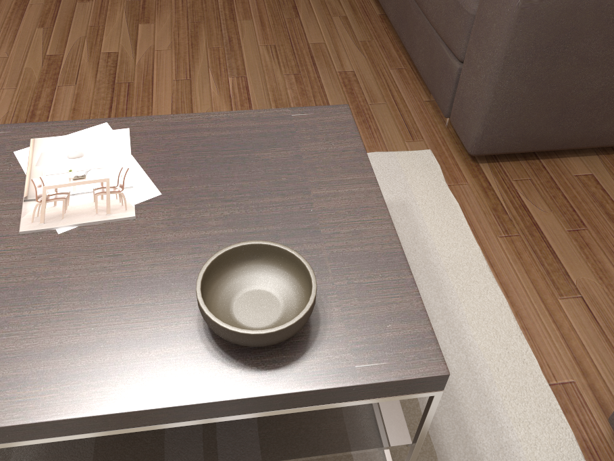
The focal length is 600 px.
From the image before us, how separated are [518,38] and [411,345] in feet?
4.31

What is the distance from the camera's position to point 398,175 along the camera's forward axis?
2312 mm

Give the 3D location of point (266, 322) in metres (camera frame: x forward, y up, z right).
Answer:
(1.11, -0.17, -0.08)

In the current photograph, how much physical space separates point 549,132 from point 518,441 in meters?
1.22

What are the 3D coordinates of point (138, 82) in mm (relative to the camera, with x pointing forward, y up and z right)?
(2715, 678, -770)

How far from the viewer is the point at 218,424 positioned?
50.6 inches

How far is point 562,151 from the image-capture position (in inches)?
97.7

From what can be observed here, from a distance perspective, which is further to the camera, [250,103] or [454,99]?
[250,103]

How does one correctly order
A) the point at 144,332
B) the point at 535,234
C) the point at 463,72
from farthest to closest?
the point at 463,72
the point at 535,234
the point at 144,332

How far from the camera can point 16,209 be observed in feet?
4.28

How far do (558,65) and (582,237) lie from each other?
0.60 meters

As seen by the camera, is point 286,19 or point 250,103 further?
point 286,19

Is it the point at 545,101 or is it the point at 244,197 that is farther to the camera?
the point at 545,101

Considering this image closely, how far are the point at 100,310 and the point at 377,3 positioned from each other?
281 centimetres

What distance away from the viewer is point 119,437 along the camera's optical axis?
49.3 inches

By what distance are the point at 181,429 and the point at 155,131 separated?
2.41 feet

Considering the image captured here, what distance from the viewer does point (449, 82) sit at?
243cm

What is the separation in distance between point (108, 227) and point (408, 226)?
3.76 feet

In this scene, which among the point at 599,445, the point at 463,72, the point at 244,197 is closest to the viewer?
the point at 244,197

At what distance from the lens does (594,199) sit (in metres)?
2.28

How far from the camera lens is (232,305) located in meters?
1.14

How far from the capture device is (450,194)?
7.39ft

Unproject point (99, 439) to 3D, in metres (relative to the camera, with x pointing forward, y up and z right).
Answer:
(1.25, -0.44, -0.43)
